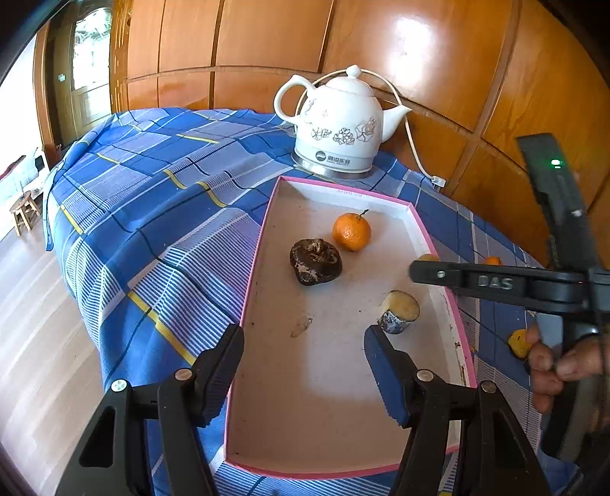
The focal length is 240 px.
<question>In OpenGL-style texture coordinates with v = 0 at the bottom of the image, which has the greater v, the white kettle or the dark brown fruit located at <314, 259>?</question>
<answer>the white kettle</answer>
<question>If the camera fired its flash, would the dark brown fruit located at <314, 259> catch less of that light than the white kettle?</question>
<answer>no</answer>
